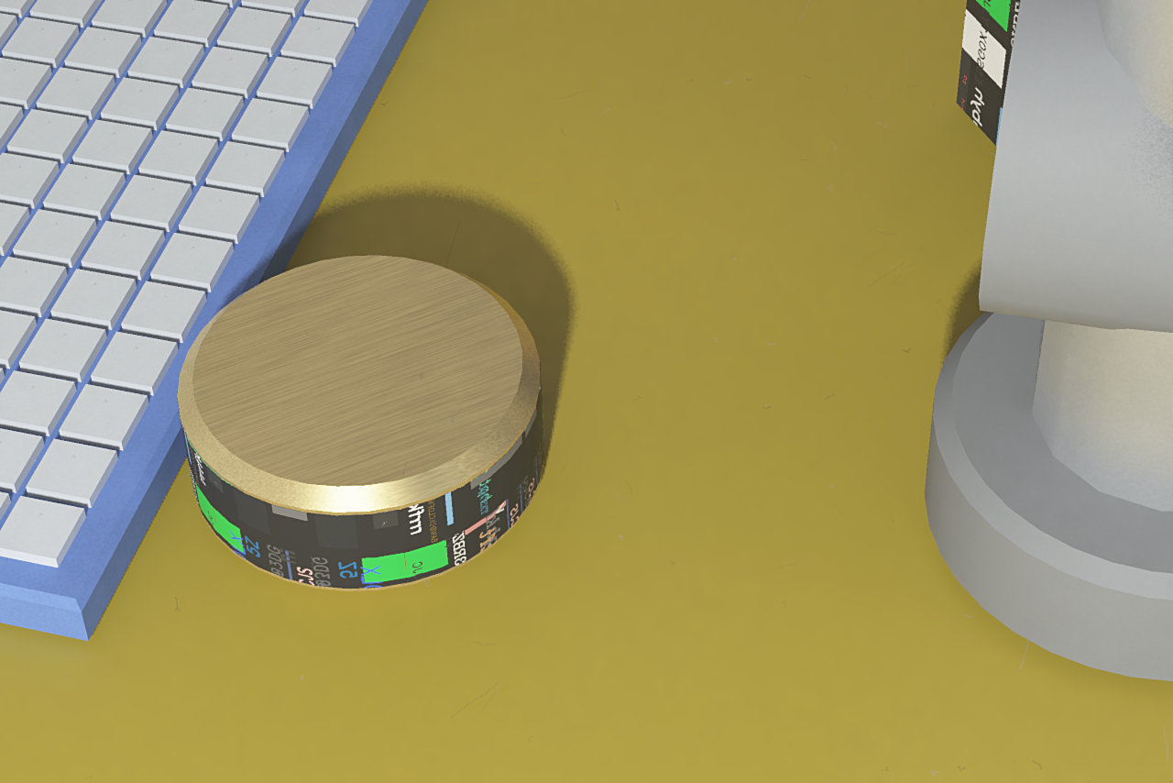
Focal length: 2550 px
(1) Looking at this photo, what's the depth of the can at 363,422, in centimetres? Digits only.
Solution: 58
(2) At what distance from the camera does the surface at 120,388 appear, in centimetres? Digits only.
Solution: 62
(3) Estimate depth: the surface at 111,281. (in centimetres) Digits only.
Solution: 64
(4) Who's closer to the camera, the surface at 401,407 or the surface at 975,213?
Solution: surface at 401,407
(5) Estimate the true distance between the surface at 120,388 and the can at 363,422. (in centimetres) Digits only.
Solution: 7
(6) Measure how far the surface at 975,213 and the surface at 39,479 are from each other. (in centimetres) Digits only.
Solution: 26
